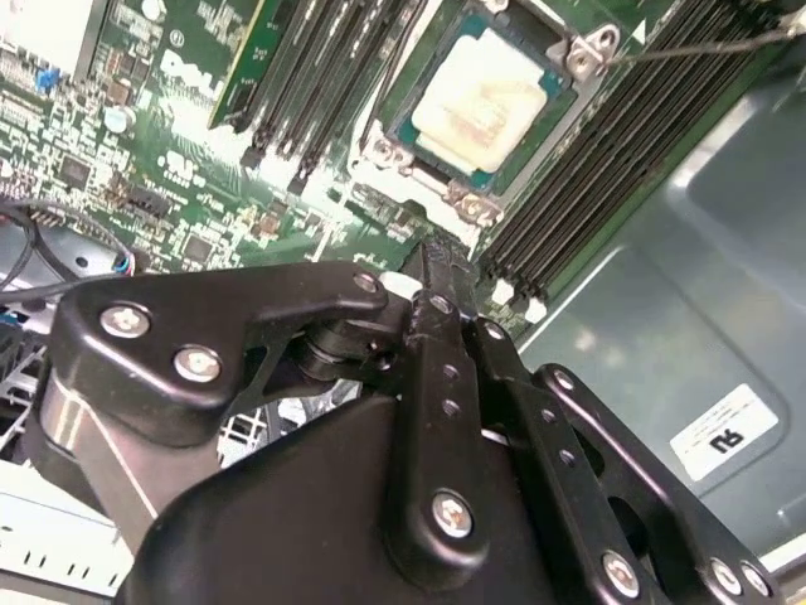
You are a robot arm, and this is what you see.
Does a 20mm opening suffice to grasp the chip across its width?
No.
Kindly provide the distance between the chip at (484, 107) and the socket at (535, 145). I need it in mm. Use a full sentence.
Going straight from the chip to the socket covers 31mm.
